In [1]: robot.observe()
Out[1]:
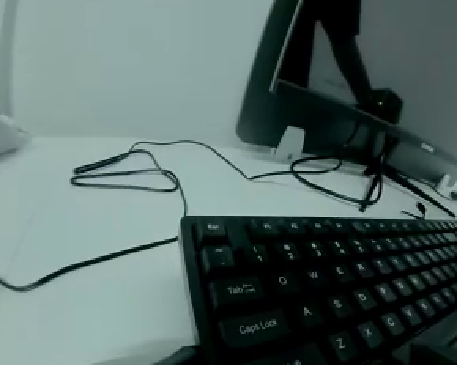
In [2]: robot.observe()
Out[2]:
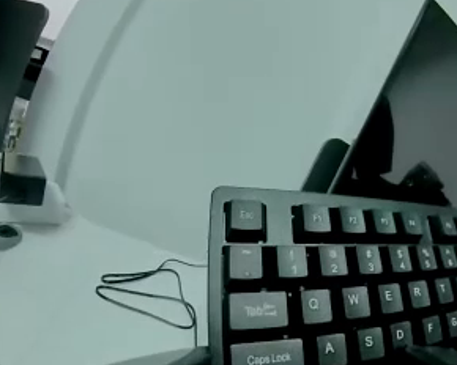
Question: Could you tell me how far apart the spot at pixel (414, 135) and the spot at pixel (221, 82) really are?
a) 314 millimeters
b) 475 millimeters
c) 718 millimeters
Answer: a)

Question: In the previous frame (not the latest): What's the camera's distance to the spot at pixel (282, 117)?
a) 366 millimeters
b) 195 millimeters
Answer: a)

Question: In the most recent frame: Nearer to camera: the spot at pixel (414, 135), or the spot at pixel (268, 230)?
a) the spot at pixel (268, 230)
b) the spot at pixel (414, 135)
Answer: a)

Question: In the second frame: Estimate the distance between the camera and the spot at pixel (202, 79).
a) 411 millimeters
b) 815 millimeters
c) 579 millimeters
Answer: a)

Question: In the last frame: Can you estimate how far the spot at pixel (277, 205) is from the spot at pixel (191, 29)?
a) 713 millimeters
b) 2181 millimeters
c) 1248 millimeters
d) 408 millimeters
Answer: d)

